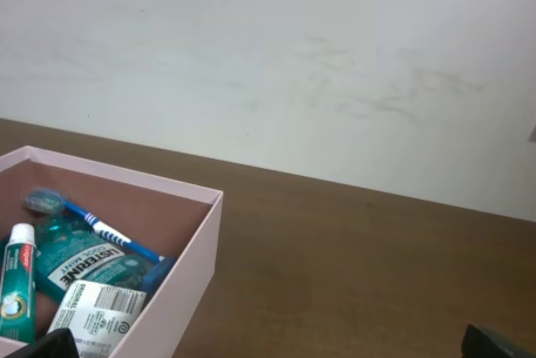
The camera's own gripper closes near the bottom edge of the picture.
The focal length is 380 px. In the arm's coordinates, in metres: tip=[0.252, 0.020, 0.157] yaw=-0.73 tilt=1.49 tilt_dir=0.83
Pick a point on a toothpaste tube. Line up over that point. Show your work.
Toothpaste tube: pixel (14, 316)
Spot straight below the gripper: below the picture
Gap right in the picture ~ -0.152 m
Gap up in the picture ~ 0.128 m
Picture right, in the arm's axes = (cos(yaw), sin(yaw)) = (cos(-0.73), sin(-0.73)) = (0.745, -0.667)
Picture up, in the arm's axes = (-sin(yaw), cos(yaw)) = (0.667, 0.745)
Move = gap right * picture right + gap up * picture up = -0.152 * (0.745, -0.667) + 0.128 * (0.667, 0.745) = (-0.028, 0.197) m
Target = tip + move = (0.252, 0.020) + (-0.028, 0.197) = (0.224, 0.217) m
Length of the move = sqrt((-0.028)**2 + 0.197**2) = 0.199 m
Lined up before the move (within 0.02 m)? 0.199 >= 0.02, so no
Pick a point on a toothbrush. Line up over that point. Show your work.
Toothbrush: pixel (46, 200)
Spot straight below the gripper: below the picture
Gap right in the picture ~ -0.186 m
Gap up in the picture ~ 0.248 m
Picture right, in the arm's axes = (cos(yaw), sin(yaw)) = (cos(-0.73), sin(-0.73)) = (0.745, -0.667)
Picture up, in the arm's axes = (-sin(yaw), cos(yaw)) = (0.667, 0.745)
Move = gap right * picture right + gap up * picture up = -0.186 * (0.745, -0.667) + 0.248 * (0.667, 0.745) = (0.027, 0.309) m
Target = tip + move = (0.252, 0.020) + (0.027, 0.309) = (0.279, 0.329) m
Length of the move = sqrt(0.027**2 + 0.309**2) = 0.310 m
Lined up before the move (within 0.02 m)? 0.310 >= 0.02, so no
